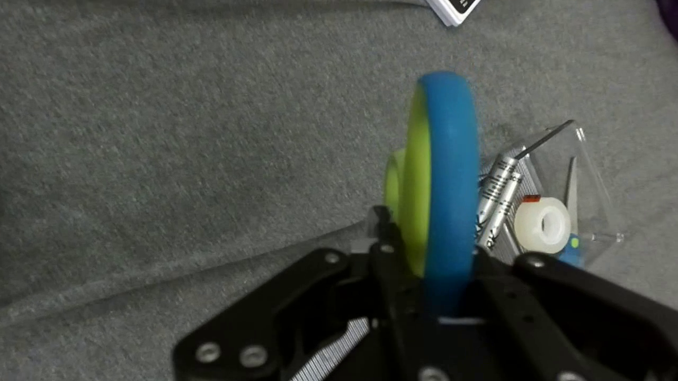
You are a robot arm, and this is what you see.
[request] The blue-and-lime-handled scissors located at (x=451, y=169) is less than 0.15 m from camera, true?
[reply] yes
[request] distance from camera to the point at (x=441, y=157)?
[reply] 11.0 cm
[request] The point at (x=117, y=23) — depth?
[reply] 25.0 cm
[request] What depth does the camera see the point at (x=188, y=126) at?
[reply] 26.6 cm
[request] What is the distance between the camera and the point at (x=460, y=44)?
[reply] 35.7 cm
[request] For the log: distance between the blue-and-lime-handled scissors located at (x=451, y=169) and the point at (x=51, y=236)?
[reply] 24.3 cm
